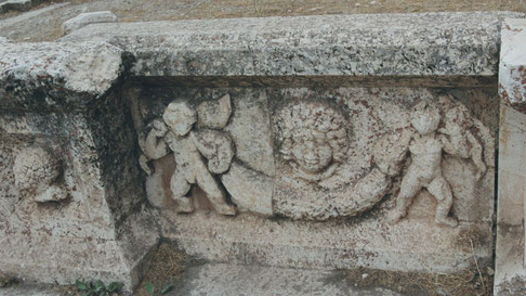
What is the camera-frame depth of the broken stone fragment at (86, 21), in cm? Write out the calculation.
Opposite edges: (61, 27), (114, 13)
Actual span across the view ≈ 30.3 cm
Span in the image = sqrt((114 - 61)^2 + (27 - 13)^2) = 55 px
Focal length ≈ 600 px
Distance = focal length * actual span / span in the image = 600 * 30.3 / 55 = 330.5 cm
